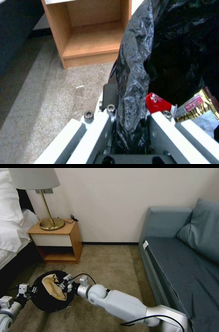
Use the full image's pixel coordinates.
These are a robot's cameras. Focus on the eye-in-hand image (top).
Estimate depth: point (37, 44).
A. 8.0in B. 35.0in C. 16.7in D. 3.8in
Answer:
B. 35.0in
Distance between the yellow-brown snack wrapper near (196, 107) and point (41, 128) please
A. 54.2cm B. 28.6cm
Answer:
A. 54.2cm
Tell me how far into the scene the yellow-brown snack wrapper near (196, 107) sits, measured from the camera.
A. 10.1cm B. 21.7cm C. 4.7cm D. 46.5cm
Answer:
B. 21.7cm
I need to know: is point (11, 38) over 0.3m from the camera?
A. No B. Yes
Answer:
B. Yes
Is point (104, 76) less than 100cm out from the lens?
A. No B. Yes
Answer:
B. Yes
